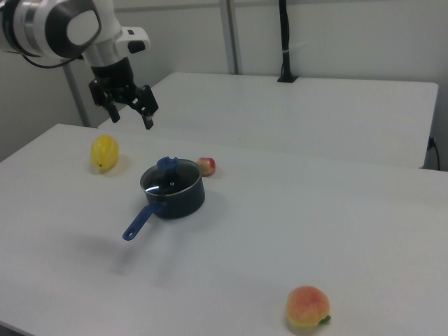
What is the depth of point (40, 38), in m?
0.676
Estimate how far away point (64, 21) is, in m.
0.670
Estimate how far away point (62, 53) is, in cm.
69.4
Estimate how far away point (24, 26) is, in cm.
68.2
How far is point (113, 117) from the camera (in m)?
0.955
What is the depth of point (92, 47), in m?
0.778
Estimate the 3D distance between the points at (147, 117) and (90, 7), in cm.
26.0
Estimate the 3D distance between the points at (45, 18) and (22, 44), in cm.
7.4
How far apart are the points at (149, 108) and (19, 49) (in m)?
0.259
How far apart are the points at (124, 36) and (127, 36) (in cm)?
0.5
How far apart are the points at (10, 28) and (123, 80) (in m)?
0.218
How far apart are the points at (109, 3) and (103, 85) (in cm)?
16.2
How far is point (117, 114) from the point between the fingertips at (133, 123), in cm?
4.6
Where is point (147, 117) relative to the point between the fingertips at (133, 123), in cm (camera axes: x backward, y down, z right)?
4.9, -0.8, 4.0
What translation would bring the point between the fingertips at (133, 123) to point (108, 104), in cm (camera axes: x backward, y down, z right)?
3.7, -3.7, -4.6
